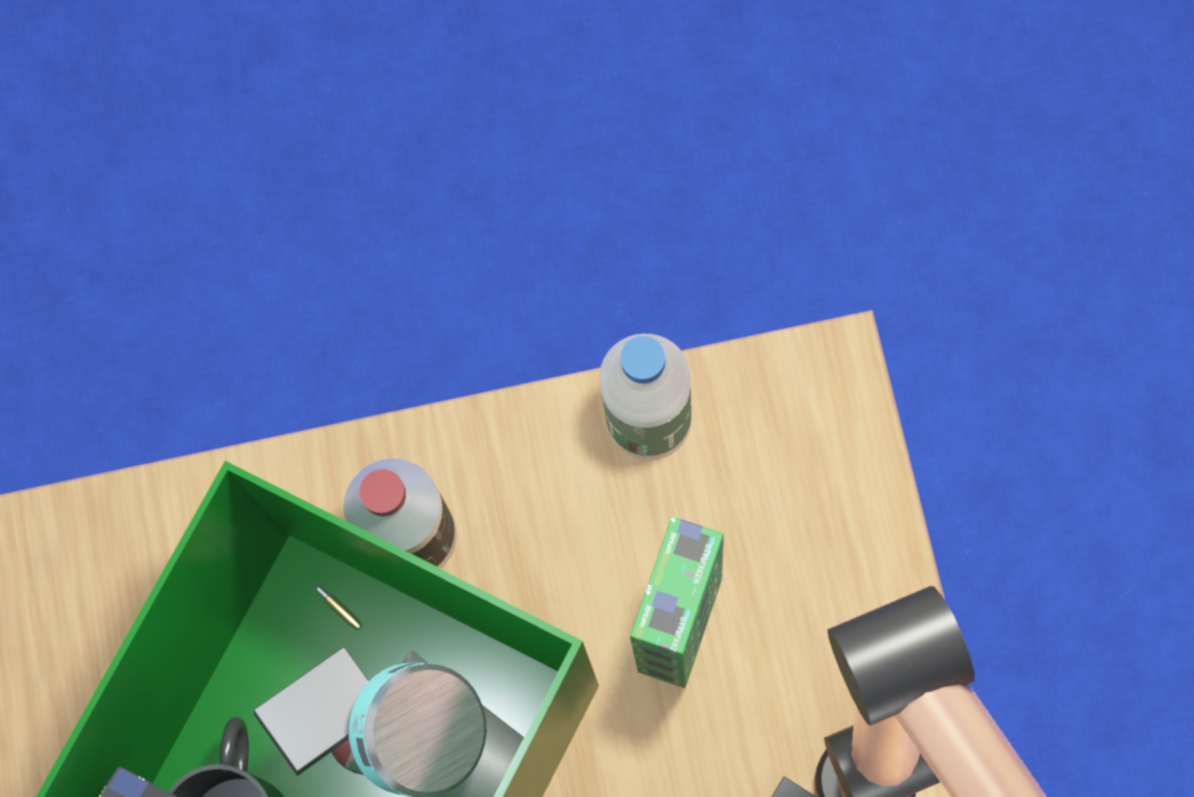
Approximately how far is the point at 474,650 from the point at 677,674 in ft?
0.537

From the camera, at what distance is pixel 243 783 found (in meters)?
1.577

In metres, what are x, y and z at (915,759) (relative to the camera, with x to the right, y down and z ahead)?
(0.192, 0.217, 1.326)

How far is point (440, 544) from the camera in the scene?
156.4 centimetres

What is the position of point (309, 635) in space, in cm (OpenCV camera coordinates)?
(-21.0, 17.3, 160.6)

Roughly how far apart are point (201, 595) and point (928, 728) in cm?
57.3

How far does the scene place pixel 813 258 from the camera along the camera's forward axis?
2517 millimetres

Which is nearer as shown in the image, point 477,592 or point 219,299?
point 477,592

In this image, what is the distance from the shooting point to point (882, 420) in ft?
5.346

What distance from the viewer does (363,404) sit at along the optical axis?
2.499 m

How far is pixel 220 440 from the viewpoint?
249.6cm

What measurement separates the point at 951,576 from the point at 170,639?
1.165 metres

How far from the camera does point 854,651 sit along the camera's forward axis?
1.107 metres

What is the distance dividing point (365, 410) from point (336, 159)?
0.307 meters

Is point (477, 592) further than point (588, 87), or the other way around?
point (588, 87)

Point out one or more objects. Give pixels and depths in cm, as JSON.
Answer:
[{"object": "box", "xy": [678, 602], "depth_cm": 142.5}]

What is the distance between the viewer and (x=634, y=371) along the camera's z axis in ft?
4.830

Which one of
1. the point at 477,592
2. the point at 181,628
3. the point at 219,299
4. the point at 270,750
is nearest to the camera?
the point at 477,592
